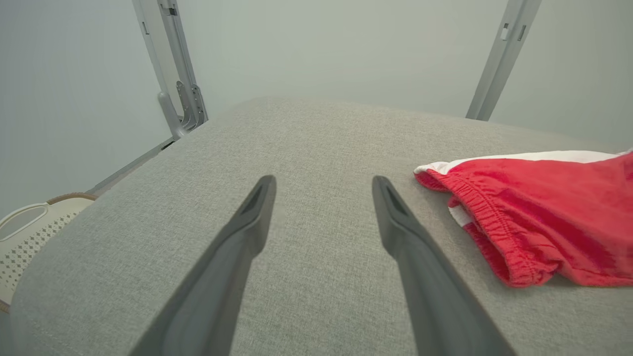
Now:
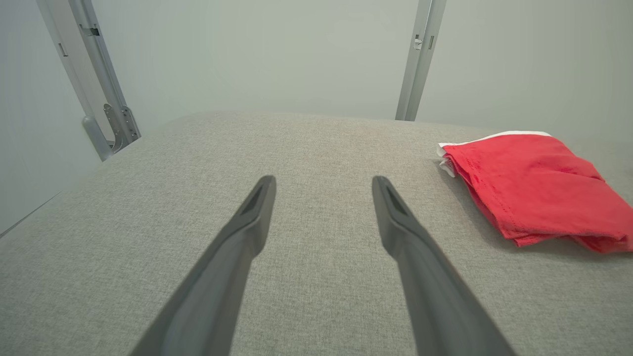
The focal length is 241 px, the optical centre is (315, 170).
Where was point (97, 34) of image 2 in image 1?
[174, 14]
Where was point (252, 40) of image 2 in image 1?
[321, 23]
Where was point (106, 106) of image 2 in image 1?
[178, 83]
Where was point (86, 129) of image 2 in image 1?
[160, 103]
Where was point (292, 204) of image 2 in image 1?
[367, 203]
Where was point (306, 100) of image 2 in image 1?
[369, 89]
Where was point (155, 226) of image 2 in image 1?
[232, 208]
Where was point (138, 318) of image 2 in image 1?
hidden
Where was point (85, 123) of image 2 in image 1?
[160, 98]
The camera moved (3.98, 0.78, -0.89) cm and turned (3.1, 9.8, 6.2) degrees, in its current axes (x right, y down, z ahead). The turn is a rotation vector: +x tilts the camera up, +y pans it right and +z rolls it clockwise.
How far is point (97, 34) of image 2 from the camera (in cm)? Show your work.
Match in image 1: (174, 14)
Lens distortion: too large to triangulate
Depth ≈ 73.0 cm
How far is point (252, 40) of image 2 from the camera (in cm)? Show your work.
Match in image 1: (321, 23)
Lens distortion: small
Corrected for the turn = (321, 23) rotated by (-3.1, -9.8, -6.2) degrees = (265, 41)
Shift in x = 265 − 252 = 13 px
Pixels from centre = 265 − 315 = -50 px
Depth = (focal length × move right − pixels from centre × move ahead) / shift = (241 × 3.98 − (-50) × (-0.89)) / 13 = (959.18 − 44.5) / 13 = 914.68 / 13 = 70.4 cm
